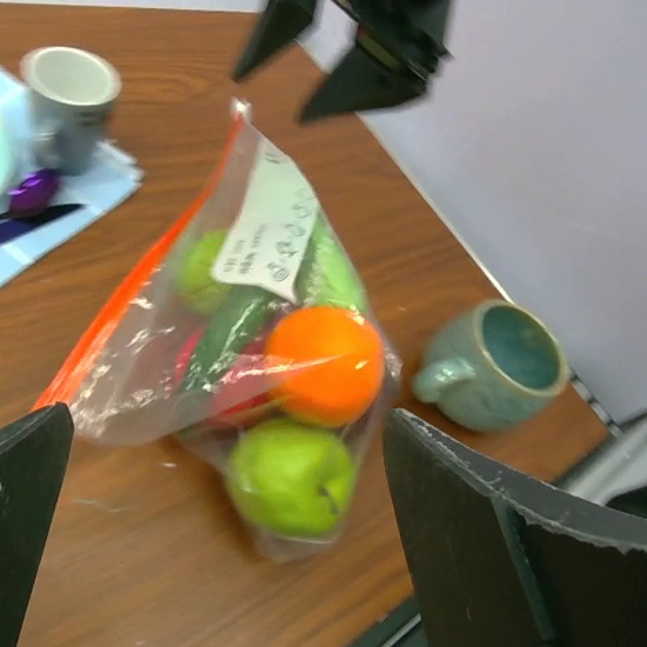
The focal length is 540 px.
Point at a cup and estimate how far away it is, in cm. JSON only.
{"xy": [69, 98], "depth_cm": 43.0}
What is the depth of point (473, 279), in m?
0.610
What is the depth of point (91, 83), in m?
0.435
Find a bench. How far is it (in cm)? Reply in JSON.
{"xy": [151, 553], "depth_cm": 34.6}
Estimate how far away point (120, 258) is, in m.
0.458
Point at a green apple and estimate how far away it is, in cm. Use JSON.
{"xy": [290, 476], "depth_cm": 30.5}
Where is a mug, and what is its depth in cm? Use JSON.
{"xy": [493, 367], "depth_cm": 42.3}
